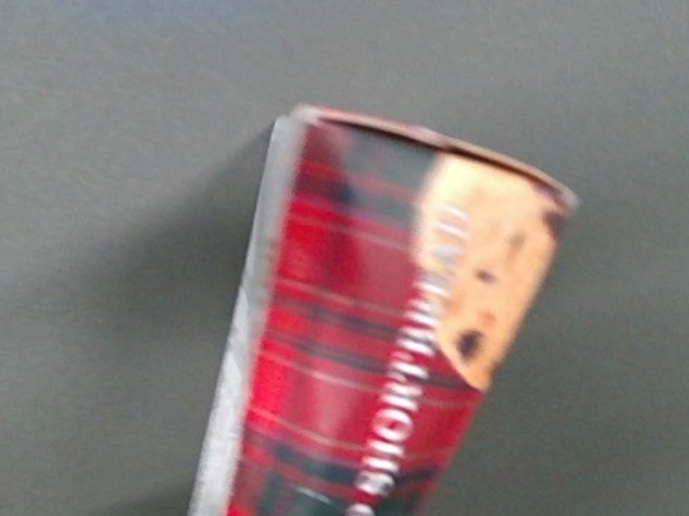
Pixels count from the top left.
Input: 6 centimetres — is the box located at (365,414) closer than that to the camera? True or false?
Output: False.
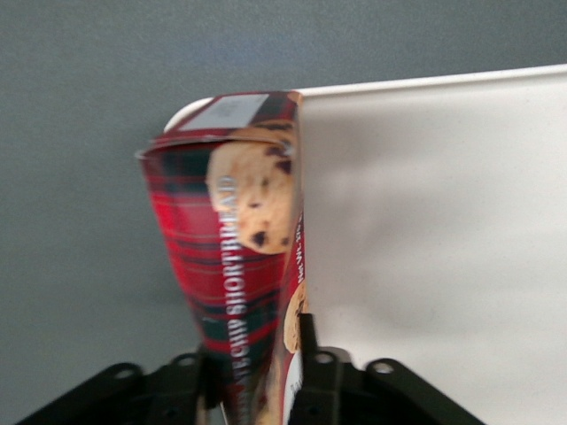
Input: 4 centimetres — is the box located at (239,257) closer than that to the camera? True or false?
Output: False.
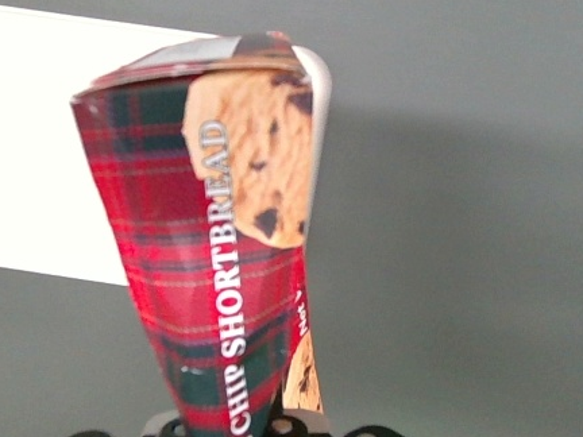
Input: 26 centimetres — is pixel (46,368) closer than that to the camera? True or false?
Output: False.
